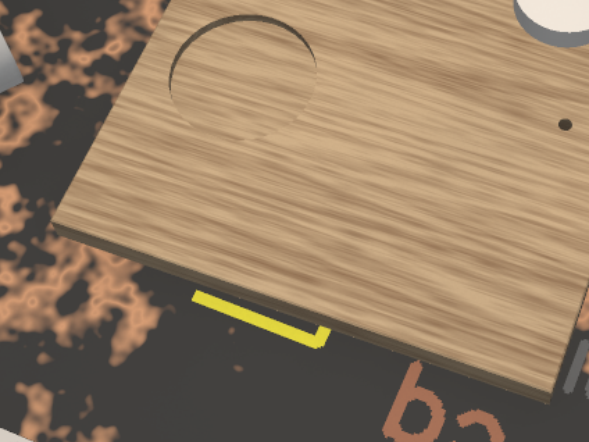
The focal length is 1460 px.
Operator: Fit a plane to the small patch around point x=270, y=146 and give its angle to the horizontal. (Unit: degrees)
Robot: 0°.
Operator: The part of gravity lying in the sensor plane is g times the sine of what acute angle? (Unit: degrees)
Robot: 27°.
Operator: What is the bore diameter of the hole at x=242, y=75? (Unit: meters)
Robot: 0.05 meters.
